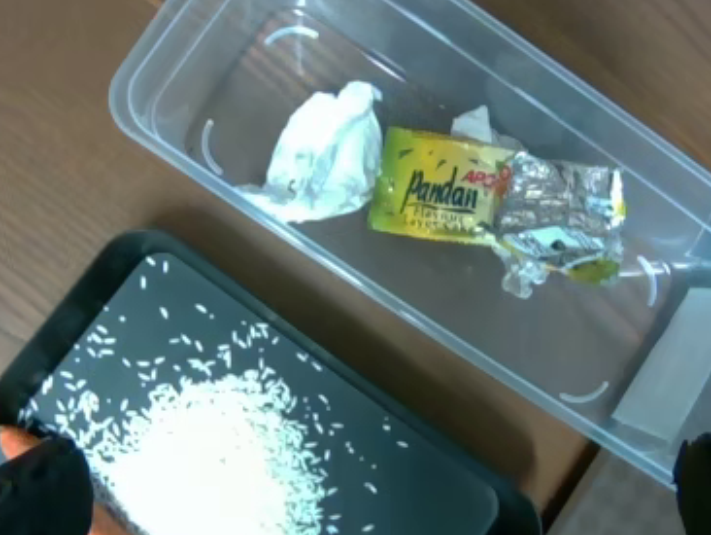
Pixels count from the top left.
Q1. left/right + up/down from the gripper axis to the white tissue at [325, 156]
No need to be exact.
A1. 3 cm to the left and 3 cm down

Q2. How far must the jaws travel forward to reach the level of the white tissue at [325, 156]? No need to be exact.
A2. 24 cm

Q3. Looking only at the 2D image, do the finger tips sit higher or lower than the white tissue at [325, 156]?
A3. lower

